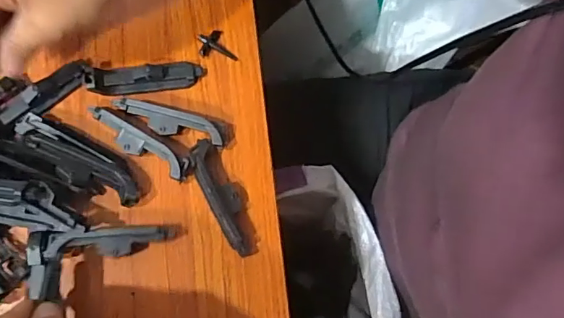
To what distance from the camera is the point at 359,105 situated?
546 mm

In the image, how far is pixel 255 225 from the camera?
0.31m

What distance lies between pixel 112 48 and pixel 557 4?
0.26 metres

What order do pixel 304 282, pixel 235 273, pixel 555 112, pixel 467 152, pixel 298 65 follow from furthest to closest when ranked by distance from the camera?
pixel 298 65 > pixel 304 282 > pixel 235 273 > pixel 467 152 > pixel 555 112

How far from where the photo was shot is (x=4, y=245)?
287 mm

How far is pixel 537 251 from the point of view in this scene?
227 mm

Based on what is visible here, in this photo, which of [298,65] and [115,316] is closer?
[115,316]

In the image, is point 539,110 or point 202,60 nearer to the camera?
point 539,110

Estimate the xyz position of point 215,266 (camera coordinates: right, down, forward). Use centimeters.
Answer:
(-4.2, 6.6, 30.1)

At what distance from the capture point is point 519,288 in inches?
9.10

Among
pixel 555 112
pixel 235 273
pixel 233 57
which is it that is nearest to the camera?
pixel 555 112

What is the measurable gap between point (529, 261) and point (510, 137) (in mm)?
57

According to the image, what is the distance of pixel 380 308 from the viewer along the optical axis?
0.41 meters

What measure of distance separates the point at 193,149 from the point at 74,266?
0.10 metres

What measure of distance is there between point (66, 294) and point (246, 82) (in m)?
0.17

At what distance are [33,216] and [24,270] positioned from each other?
38 millimetres

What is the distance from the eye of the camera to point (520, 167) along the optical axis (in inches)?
9.42

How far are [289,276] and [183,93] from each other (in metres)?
0.22

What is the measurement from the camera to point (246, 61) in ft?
1.09

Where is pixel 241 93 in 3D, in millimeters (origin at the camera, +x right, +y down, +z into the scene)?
(-28, -43, 328)

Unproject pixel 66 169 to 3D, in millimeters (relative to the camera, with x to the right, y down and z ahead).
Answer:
(-129, 7, 282)

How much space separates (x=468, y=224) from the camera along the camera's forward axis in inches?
10.24

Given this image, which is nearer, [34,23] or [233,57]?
[34,23]
